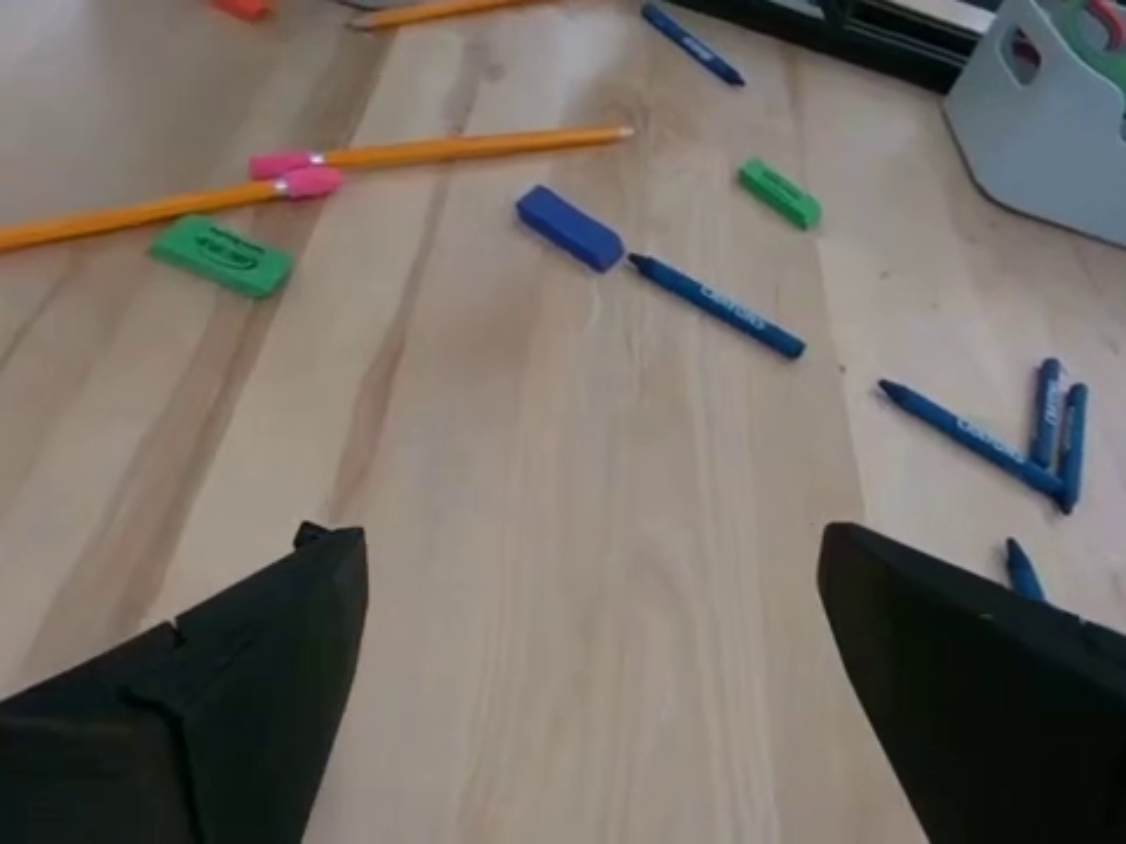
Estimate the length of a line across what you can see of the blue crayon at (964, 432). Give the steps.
True size ≈ 8.7 cm
Edge pixels: (880, 381), (1060, 491)
Size in the image = √((1060 - 880)² + (491 - 381)²) = 211 px
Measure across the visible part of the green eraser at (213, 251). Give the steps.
True size ≈ 4.7 cm
Edge pixels: (165, 231), (282, 280)
Size in the image = √((282 - 165)² + (280 - 231)²) = 127 px
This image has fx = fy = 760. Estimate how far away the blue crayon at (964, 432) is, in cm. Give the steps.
Depth = focal length · true size / size in the image = 760 · 8.7 / 211 = 31.3 cm
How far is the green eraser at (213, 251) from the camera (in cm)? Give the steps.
Depth = focal length · true size / size in the image = 760 · 4.7 / 127 = 28.1 cm
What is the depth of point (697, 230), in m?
0.367
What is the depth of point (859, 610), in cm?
9.6
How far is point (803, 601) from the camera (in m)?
0.261
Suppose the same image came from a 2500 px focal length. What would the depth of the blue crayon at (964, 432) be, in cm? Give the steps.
Depth = focal length · true size / size in the image = 2500 · 8.7 / 211 = 103.1 cm
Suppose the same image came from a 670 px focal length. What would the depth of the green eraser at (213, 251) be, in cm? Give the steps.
Depth = focal length · true size / size in the image = 670 · 4.7 / 127 = 24.8 cm
